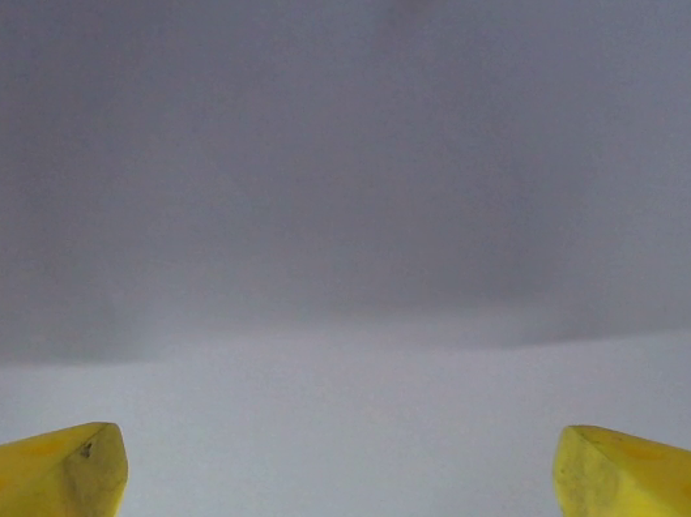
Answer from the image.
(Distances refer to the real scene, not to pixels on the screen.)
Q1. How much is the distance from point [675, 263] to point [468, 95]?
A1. Looks like 5.9 centimetres.

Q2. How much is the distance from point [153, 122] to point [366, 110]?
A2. Looks like 4.0 centimetres.

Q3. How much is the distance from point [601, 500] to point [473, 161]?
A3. Looks like 6.2 centimetres.

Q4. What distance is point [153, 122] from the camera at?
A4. Depth: 9.5 centimetres.

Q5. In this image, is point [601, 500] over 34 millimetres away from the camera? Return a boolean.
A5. True

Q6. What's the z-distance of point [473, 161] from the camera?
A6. Its depth is about 10.0 centimetres.

